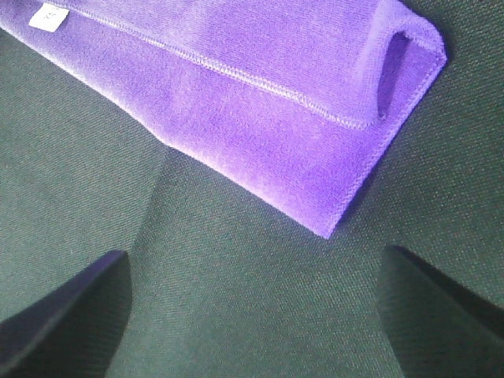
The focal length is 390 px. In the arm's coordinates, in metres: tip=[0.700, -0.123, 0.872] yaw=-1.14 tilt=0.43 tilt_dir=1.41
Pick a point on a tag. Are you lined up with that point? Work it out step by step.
Tag: at (48, 19)
Going straight down, the gripper lands at: (313, 210)
Gap right in the picture: about -0.196 m
Gap up in the picture: about 0.119 m
Picture right, in the arm's axes = (cos(yaw), sin(yaw)) = (cos(-1.14), sin(-1.14)) = (0.418, -0.909)
Picture up, in the arm's axes = (-sin(yaw), cos(yaw)) = (0.909, 0.418)
Move = gap right * picture right + gap up * picture up = -0.196 * (0.418, -0.909) + 0.119 * (0.909, 0.418) = (0.026, 0.228) m
New position = tip + move = (0.700, -0.123) + (0.026, 0.228) = (0.726, 0.105) m
Length of the move = sqrt(0.026^2 + 0.228^2) = 0.229 m
Lined up (within 0.02 m)? 0.229 >= 0.02, so no
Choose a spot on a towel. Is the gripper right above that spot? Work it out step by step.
Towel: at (287, 94)
Going straight down, the gripper lands at: (313, 210)
Gap right in the picture: about -0.019 m
Gap up in the picture: about 0.064 m
Picture right, in the arm's axes = (cos(yaw), sin(yaw)) = (cos(-1.14), sin(-1.14)) = (0.418, -0.909)
Picture up, in the arm's axes = (-sin(yaw), cos(yaw)) = (0.909, 0.418)
Move = gap right * picture right + gap up * picture up = -0.019 * (0.418, -0.909) + 0.064 * (0.909, 0.418) = (0.050, 0.044) m
New position = tip + move = (0.700, -0.123) + (0.050, 0.044) = (0.750, -0.079) m
Length of the move = sqrt(0.050^2 + 0.044^2) = 0.067 m
Lined up (within 0.02 m)? 0.067 >= 0.02, so no
